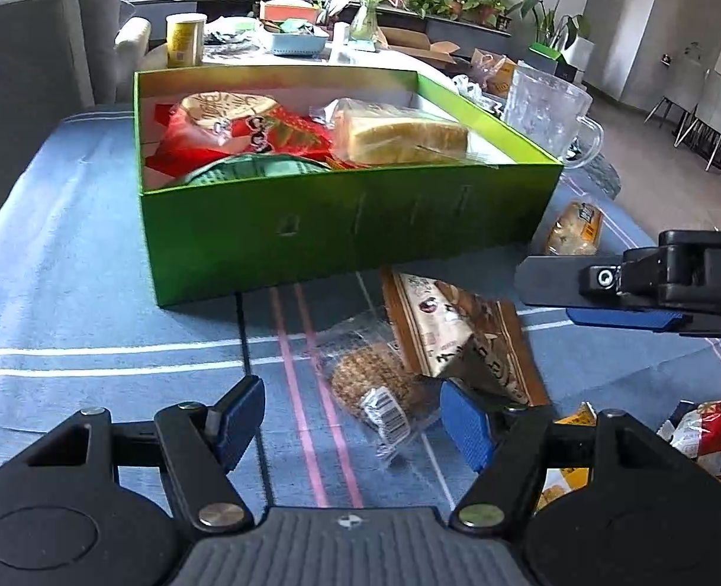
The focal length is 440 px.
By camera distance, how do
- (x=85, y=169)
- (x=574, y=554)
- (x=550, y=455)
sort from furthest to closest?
(x=85, y=169) > (x=550, y=455) > (x=574, y=554)

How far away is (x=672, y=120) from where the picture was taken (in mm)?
3552

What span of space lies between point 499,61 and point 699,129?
263.0cm

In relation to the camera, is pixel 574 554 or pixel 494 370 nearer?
pixel 574 554

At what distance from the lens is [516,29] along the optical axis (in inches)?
99.36

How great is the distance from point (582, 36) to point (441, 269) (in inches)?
133.16

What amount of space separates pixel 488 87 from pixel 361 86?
96.19 inches

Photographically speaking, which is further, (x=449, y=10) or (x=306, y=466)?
(x=449, y=10)

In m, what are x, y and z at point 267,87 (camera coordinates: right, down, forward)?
(-0.080, -0.178, 0.351)

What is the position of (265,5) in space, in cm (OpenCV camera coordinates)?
(-26.5, -81.4, 104.6)

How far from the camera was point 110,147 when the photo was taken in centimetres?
32.6

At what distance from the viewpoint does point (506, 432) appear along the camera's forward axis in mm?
93

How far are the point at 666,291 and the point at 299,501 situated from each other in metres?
0.144

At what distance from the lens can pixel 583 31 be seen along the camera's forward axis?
2.575 metres

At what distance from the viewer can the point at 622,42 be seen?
317.1 centimetres

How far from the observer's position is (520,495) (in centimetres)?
6.5

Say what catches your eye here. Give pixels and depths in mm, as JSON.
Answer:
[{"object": "brown snack bag", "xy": [463, 330], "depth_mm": 193}, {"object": "blue striped tablecloth", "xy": [54, 300], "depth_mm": 199}]

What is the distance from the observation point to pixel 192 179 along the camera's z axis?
230mm
